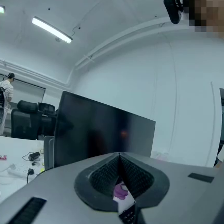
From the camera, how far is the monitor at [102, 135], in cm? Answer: 25.7 centimeters
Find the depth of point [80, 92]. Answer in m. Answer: 2.833 meters
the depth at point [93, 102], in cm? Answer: 23.9 centimeters
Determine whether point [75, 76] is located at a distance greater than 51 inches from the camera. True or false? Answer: true
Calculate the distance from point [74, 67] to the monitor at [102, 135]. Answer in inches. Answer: 133.8 inches
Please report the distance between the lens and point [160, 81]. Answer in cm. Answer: 104.1 centimeters
